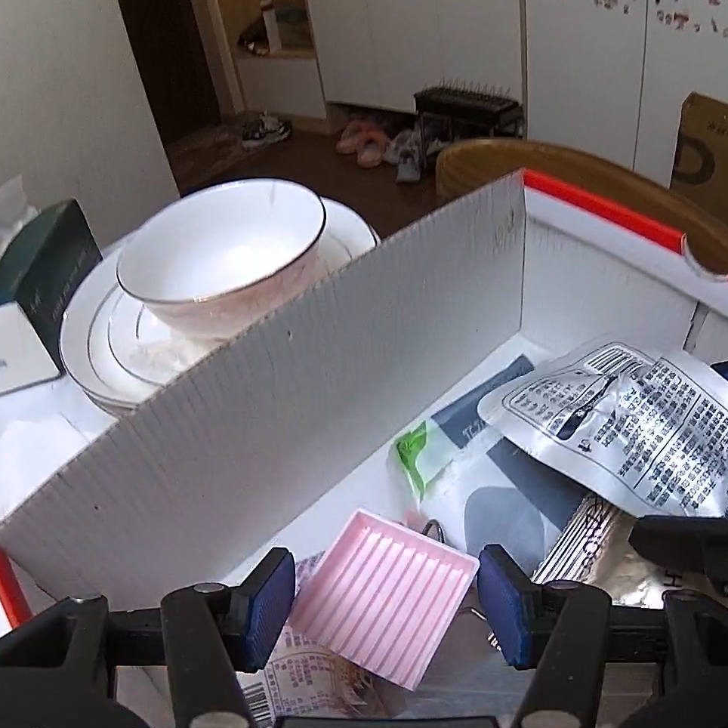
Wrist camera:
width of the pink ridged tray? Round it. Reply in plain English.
Somewhere near 4 cm.
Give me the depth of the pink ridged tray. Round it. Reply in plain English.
Roughly 16 cm from the viewpoint.
